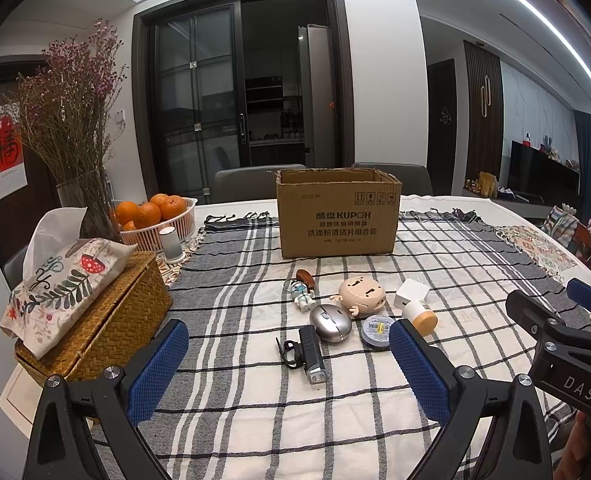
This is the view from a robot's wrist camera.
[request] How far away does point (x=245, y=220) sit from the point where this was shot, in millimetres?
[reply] 679 mm
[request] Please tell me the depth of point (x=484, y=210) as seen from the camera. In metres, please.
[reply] 0.734 m
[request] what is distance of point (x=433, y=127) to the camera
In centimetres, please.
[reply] 297.7 cm
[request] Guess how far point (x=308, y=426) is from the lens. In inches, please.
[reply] 7.4 in
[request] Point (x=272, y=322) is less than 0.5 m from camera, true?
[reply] Yes
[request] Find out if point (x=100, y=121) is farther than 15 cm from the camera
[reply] Yes
